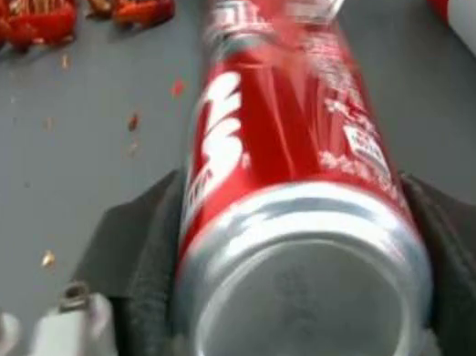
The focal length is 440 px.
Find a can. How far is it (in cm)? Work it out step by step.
Pixel: (302, 300)
Opposite edges: (185, 192), (411, 217)
Size in pixels = √((411 − 185)² + (217 − 192)²) = 227 px
Physical size ≈ 5.2 cm
Distance from the camera = focal length × physical size / size in pixels = 440 × 5.2 / 227 = 10.1 cm
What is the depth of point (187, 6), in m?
0.323
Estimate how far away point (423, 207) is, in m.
0.107
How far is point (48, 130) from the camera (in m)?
0.212
